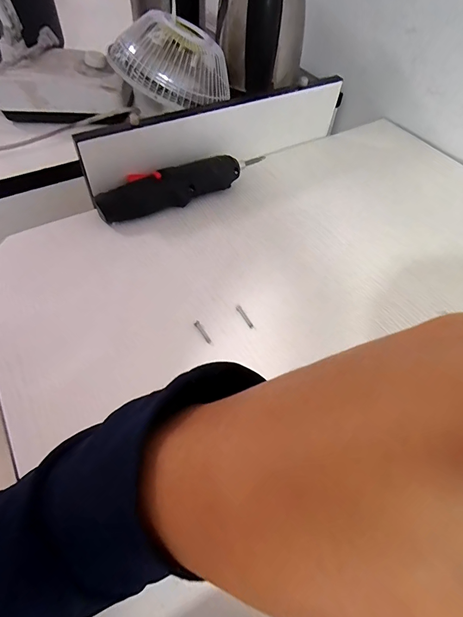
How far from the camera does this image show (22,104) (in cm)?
54.6

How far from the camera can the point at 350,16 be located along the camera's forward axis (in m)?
0.63

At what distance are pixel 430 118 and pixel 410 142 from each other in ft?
0.17

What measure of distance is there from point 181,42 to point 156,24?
0.131 ft

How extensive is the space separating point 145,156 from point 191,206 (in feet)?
0.27

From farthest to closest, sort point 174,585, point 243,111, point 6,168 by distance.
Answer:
point 6,168 → point 243,111 → point 174,585

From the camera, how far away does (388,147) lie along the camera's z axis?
628mm

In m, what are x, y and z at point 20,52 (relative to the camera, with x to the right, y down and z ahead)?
(-0.317, -0.385, 0.531)

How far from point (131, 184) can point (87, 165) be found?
54mm

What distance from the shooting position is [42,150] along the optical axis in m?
0.52

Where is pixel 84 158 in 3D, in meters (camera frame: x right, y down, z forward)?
(-0.169, -0.173, 0.407)

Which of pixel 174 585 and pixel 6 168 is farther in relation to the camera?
pixel 6 168

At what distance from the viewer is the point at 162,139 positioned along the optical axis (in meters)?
0.43

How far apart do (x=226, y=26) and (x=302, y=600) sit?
0.73 metres

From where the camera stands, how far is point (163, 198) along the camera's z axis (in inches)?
17.97

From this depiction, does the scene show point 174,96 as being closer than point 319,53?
Yes

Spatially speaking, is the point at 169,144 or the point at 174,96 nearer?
the point at 169,144

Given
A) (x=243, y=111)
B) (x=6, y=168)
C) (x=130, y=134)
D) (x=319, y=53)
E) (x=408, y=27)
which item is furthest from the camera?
(x=319, y=53)

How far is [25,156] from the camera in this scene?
1.655 feet

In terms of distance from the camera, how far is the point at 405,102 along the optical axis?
0.62m

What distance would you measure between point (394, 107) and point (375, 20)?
0.464 ft

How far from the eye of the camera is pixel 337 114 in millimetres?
734

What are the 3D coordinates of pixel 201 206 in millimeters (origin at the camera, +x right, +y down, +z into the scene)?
(-41, -137, 475)
